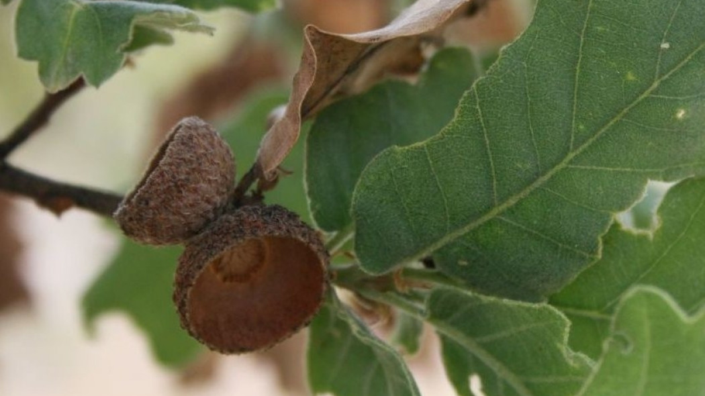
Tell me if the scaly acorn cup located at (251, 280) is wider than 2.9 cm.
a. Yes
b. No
b

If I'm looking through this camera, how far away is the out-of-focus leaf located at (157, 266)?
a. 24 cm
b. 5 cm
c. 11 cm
a

